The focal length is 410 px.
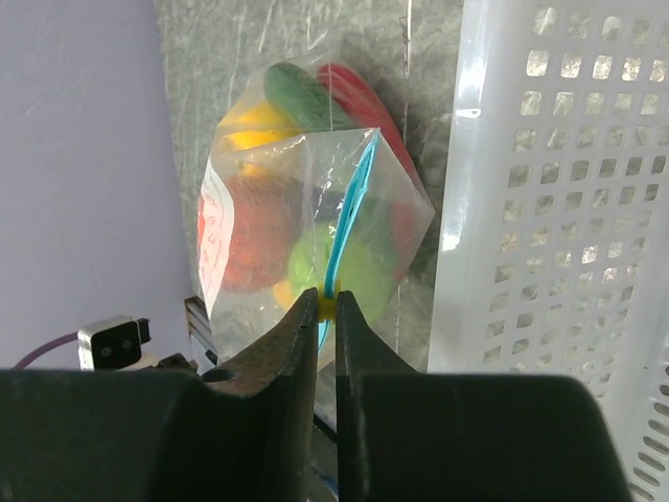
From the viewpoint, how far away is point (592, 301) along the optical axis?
0.158 meters

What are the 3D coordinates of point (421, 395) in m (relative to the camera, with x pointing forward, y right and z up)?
(0.033, 0.006, -0.012)

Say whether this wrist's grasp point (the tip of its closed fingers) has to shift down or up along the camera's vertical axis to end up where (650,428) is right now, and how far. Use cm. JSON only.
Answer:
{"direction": "down", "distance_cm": 6.4}

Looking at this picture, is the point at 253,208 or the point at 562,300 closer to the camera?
the point at 562,300

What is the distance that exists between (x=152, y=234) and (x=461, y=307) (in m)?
0.672

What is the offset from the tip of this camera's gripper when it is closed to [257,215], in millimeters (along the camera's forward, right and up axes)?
(78, -42, 37)

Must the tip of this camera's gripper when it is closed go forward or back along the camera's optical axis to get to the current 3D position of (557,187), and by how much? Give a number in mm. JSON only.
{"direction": "back", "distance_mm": 18}

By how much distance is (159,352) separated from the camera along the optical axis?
0.754m

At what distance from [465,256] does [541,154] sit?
3.8cm

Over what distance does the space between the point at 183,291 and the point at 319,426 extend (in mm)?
418

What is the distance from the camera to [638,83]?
131 millimetres

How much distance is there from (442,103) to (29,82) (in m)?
0.592

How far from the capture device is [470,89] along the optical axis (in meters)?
0.111

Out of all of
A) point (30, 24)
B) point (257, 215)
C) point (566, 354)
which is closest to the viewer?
point (566, 354)

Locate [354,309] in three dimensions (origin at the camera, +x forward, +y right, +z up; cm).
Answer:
(12.2, 0.4, -1.8)

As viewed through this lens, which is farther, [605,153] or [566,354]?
[566,354]

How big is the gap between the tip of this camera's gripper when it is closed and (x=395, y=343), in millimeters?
191

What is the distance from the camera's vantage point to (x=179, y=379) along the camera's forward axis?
39mm

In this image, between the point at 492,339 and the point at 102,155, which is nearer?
the point at 492,339

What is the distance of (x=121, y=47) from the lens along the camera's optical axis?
605 mm

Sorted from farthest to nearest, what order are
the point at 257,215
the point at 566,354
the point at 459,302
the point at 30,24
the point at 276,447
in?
the point at 30,24 → the point at 257,215 → the point at 566,354 → the point at 459,302 → the point at 276,447

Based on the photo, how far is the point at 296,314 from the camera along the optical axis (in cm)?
11.7

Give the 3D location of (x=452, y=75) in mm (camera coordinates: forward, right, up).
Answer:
(235, 63, 99)

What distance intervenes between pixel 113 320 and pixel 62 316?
37.7cm

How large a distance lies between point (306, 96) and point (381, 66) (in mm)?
61

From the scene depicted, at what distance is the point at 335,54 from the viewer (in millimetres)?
309

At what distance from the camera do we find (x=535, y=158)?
12.3cm
